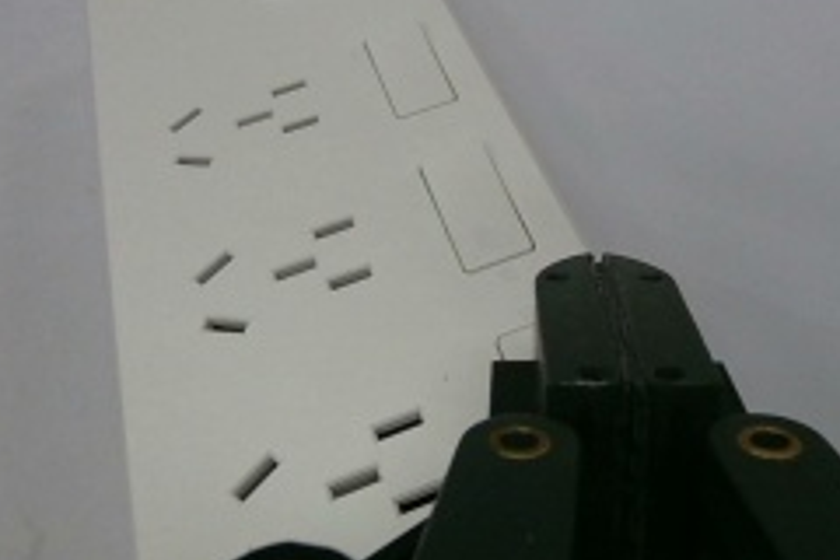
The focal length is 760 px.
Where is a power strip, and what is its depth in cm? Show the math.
Pixel: (337, 222)
Opposite edges: (112, 290), (578, 245)
Span in the image = √((578 − 112)² + (290 − 245)²) = 468 px
True span ≈ 8.7 cm
Distance = focal length × true span ÷ span in the image = 760 × 8.7 ÷ 468 = 14.1 cm
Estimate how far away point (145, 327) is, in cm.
13.6
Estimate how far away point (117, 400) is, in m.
0.15
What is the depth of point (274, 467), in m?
0.12
